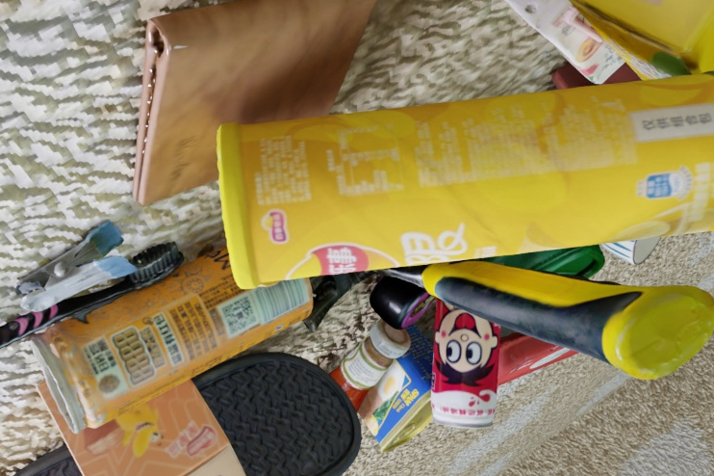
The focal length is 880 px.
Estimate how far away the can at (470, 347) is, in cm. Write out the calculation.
Edges: (445, 292), (438, 423)
True span ≈ 10.7 cm
Span in the image = √((445 − 438)² + (423 − 292)²) = 131 px
Depth = focal length × true span / span in the image = 880 × 10.7 / 131 = 71.9 cm
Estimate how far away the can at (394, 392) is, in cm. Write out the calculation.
Edges: (431, 345), (374, 440)
True span ≈ 10.0 cm
Span in the image = √((431 − 374)² + (440 − 345)²) = 111 px
Depth = focal length × true span / span in the image = 880 × 10.0 / 111 = 79.3 cm
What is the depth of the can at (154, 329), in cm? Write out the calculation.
Edges: (57, 407), (310, 281)
True span ≈ 15.4 cm
Span in the image = √((310 − 57)² + (407 − 281)²) = 283 px
Depth = focal length × true span / span in the image = 880 × 15.4 / 283 = 47.9 cm
